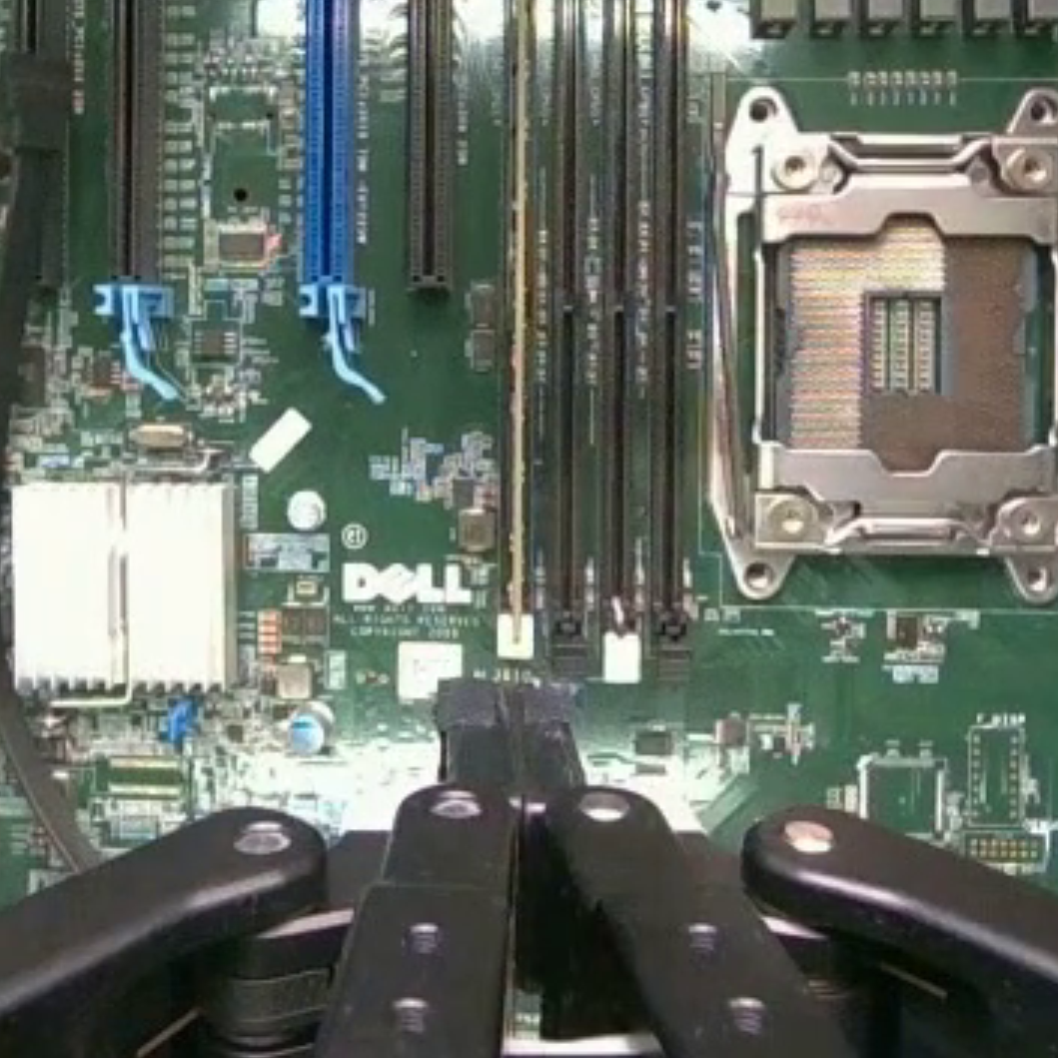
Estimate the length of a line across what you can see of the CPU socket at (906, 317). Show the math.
Actual size ~ 8.3 cm
Opposite edges: (904, 551), (909, 135)
Size in the image = sqrt((909 - 904)**2 + (551 - 135)**2) = 416 px
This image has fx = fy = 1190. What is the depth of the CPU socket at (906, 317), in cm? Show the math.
Distance = focal length * actual size / size in the image = 1190 * 8.3 / 416 = 23.7 cm
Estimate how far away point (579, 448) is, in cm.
24.0
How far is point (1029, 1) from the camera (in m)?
0.231
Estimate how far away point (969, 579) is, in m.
0.239
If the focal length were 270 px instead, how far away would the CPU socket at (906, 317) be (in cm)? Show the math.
Distance = focal length * actual size / size in the image = 270 * 8.3 / 416 = 5.4 cm
